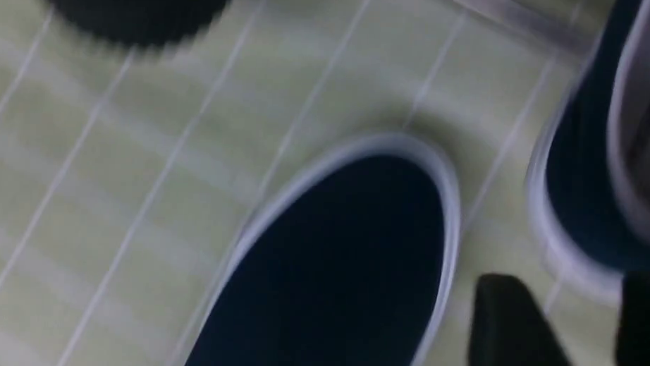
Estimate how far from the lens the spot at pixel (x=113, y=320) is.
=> In this image, the depth of the spot at pixel (x=113, y=320) is roughly 32.4 centimetres.
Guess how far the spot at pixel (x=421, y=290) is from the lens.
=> The distance between the lens and the spot at pixel (x=421, y=290) is 29.3 centimetres.
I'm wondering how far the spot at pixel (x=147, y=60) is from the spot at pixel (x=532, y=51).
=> The actual distance between the spot at pixel (x=532, y=51) and the spot at pixel (x=147, y=60) is close to 20.0 centimetres.
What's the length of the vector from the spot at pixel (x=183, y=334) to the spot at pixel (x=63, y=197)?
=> The distance from the spot at pixel (x=183, y=334) to the spot at pixel (x=63, y=197) is 9.7 centimetres.
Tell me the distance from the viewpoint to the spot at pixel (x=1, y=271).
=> The camera sees the spot at pixel (x=1, y=271) at a depth of 33.3 centimetres.
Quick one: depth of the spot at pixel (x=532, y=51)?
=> The photo places the spot at pixel (x=532, y=51) at a depth of 32.2 centimetres.
